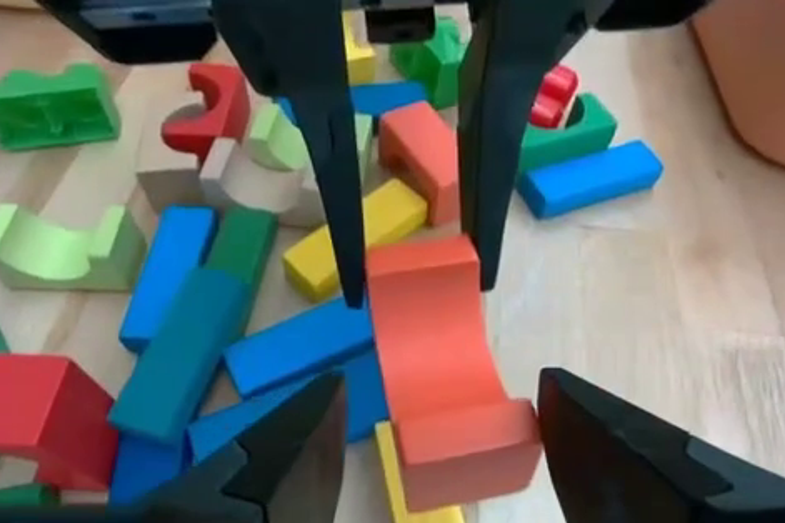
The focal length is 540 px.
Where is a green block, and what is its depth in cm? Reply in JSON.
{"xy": [42, 110], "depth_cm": 29.4}
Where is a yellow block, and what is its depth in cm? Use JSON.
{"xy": [394, 205], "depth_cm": 27.0}
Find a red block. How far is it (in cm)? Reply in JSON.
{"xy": [27, 415], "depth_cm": 16.1}
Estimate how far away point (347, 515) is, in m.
0.205
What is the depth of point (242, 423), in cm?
20.9
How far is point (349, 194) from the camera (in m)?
0.138
